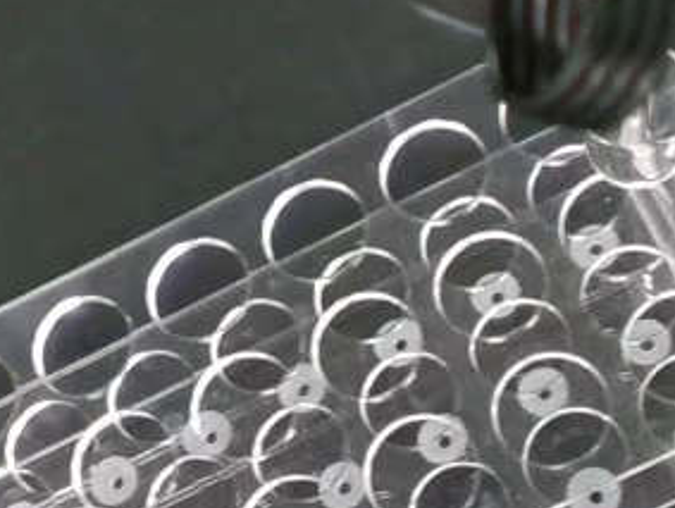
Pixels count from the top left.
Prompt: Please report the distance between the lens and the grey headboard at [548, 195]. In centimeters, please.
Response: I don't see the grey headboard anywhere in the frame.

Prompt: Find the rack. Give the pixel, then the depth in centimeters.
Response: [277, 487], 31.7 centimeters

